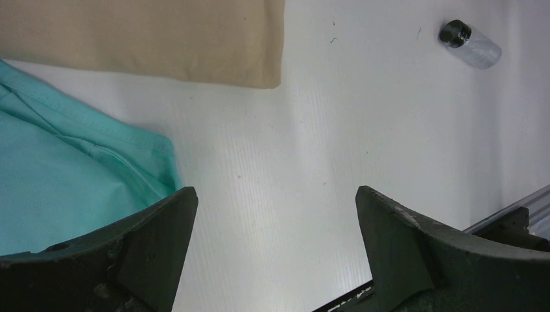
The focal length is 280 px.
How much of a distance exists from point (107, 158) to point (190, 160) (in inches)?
2.57

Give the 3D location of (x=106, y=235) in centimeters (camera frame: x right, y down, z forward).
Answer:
(-5.2, 2.3, 8.3)

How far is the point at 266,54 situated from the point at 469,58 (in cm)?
30.6

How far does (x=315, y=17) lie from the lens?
0.29 metres

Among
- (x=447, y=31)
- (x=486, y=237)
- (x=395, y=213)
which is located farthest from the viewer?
(x=486, y=237)

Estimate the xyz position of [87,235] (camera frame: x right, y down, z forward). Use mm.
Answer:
(-57, 23, 83)

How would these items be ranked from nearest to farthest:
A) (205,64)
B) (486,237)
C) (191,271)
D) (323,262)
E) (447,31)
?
(205,64), (191,271), (323,262), (447,31), (486,237)

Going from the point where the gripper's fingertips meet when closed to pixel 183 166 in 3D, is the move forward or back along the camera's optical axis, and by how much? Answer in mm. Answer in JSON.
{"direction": "forward", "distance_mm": 103}

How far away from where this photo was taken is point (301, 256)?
31.9 centimetres

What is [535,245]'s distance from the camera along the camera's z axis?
42.2cm

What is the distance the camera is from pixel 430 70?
1.228 ft

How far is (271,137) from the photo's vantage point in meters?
0.29

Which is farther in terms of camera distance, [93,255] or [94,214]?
[94,214]

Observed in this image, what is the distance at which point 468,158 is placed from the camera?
0.43 metres

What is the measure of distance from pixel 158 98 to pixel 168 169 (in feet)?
0.20

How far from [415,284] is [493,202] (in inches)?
20.03

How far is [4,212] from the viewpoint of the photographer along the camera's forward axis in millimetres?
182

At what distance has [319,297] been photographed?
337mm

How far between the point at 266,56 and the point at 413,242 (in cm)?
21.4

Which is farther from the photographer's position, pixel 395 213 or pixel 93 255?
pixel 395 213

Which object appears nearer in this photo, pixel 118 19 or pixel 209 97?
pixel 118 19

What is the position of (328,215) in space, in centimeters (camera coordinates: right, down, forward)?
(5.7, 6.8, 32.9)

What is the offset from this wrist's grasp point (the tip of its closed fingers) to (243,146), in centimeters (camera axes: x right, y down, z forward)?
(-3.3, -2.9, 12.6)

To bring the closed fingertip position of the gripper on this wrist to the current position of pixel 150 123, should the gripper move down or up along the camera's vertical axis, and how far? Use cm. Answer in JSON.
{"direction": "up", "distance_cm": 4.7}

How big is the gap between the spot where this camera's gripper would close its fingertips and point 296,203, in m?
0.16

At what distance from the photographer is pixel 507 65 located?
44.9cm
